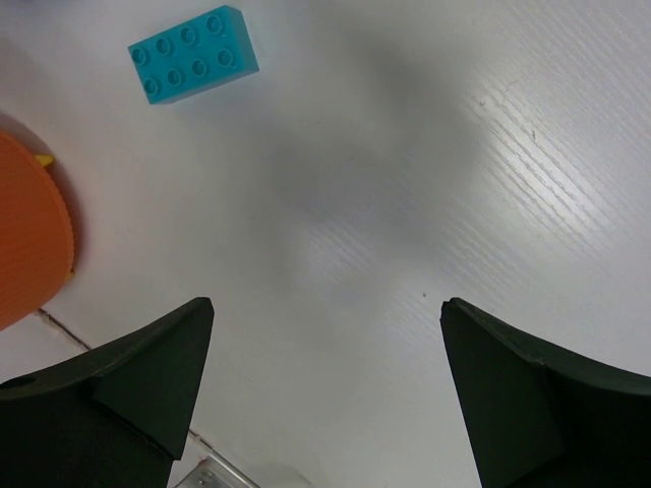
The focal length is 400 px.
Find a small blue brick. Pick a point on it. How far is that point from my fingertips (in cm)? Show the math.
Where the fingertips would meet: pixel (325, 307), depth ≈ 14.9 cm
Small blue brick: pixel (204, 53), depth ≈ 20.8 cm
Ahead = object depth - fingertip depth = 20.8 - 14.9 = 5.9 cm
Right of the fingertips ≈ -6.4 cm
Down from the fingertips ≈ -12.4 cm
Straight-line distance = √(ahead² + right² + down²) = √(5.9² + (-6.4)² + (-12.4)²) = 15.2 cm
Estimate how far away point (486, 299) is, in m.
0.241
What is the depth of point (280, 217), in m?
0.252
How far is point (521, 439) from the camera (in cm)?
8.9
